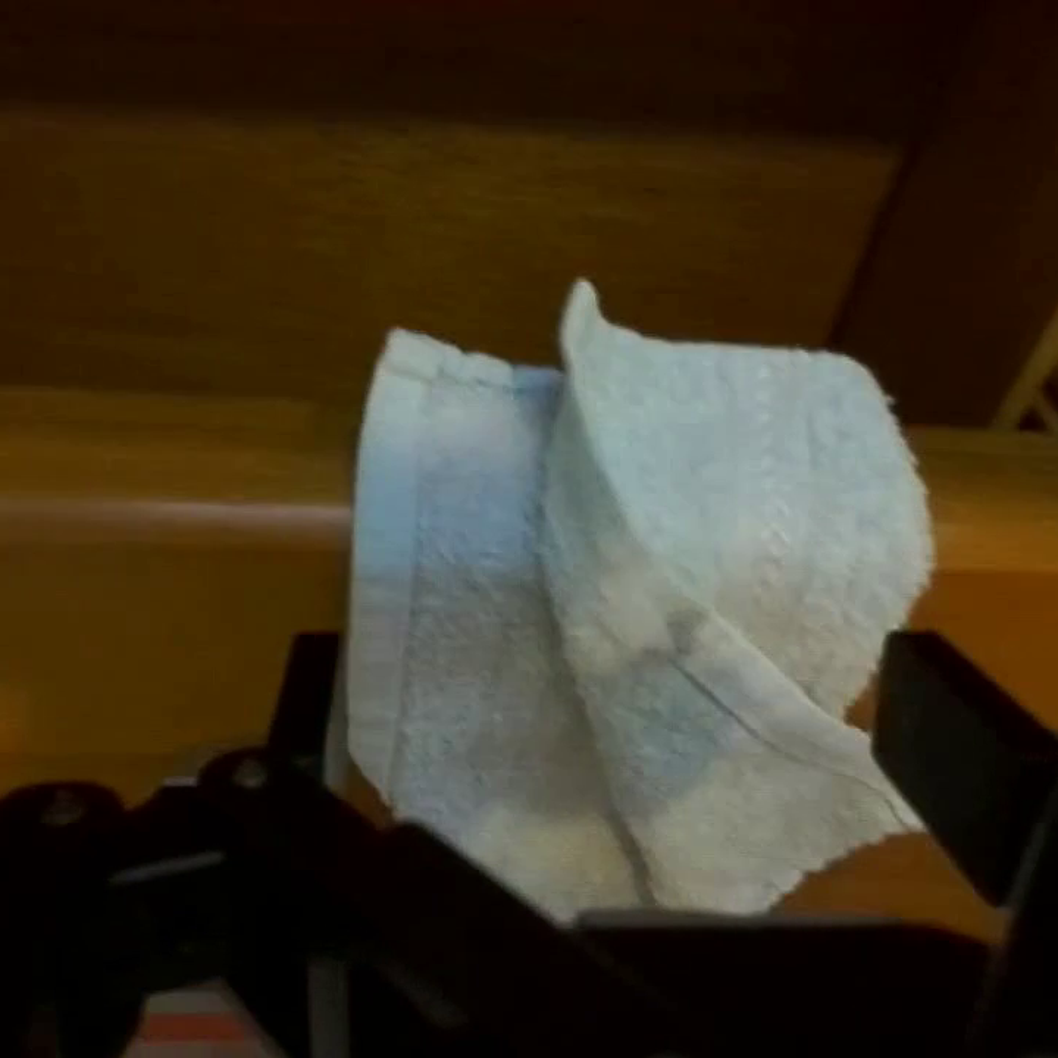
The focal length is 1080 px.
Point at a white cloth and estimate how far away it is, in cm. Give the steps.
Position in the image: (647, 526)
Edges: (353, 588), (905, 616)
Apparent span = sqrt((905 - 353)^2 + (616 - 588)^2) = 553 px
Actual span ≈ 12.4 cm
Distance = focal length * actual span / apparent span = 1080 * 12.4 / 553 = 24.2 cm
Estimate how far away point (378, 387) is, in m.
0.24
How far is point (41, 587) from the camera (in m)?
0.23
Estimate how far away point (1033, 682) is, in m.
0.27
